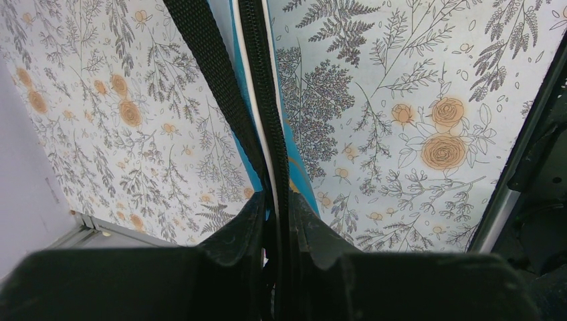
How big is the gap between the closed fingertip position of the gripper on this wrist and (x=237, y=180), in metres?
0.26

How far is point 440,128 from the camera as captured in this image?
0.898 feet

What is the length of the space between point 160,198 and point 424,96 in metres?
0.41

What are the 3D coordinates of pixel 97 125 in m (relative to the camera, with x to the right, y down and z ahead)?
(-0.295, -0.060, 0.447)

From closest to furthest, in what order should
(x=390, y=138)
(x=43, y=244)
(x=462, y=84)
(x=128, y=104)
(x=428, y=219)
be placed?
(x=462, y=84) < (x=390, y=138) < (x=428, y=219) < (x=128, y=104) < (x=43, y=244)

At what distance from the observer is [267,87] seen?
4.75 inches

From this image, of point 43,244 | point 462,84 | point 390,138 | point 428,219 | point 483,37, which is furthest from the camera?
point 43,244

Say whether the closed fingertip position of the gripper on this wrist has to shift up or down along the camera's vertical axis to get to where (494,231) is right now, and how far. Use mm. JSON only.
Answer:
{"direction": "down", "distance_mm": 53}

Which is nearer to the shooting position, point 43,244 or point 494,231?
point 494,231

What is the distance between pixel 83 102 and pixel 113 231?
302 millimetres

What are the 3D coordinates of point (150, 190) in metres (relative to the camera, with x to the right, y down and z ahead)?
(-0.222, 0.045, 0.474)

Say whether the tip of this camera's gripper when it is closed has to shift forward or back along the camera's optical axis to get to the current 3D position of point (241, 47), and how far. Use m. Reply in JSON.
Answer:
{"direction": "back", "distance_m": 0.027}

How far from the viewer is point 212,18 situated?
0.416 feet

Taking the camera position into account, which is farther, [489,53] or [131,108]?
[131,108]

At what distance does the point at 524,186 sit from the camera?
0.27 metres

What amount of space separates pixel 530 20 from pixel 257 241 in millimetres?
270

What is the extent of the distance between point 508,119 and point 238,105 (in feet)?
0.82

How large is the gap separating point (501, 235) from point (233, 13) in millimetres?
334

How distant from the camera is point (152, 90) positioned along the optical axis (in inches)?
14.83

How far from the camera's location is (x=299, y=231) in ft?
0.31

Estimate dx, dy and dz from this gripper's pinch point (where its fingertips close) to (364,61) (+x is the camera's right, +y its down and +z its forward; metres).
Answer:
(0.077, -0.115, 0.121)

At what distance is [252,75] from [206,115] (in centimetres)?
25.9

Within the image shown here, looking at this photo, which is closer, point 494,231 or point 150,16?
point 494,231

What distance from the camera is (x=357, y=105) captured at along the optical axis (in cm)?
29.2

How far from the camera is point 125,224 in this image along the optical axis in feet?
1.80

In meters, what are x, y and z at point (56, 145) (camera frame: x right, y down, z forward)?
(-0.411, -0.033, 0.512)

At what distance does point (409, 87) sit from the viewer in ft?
0.88
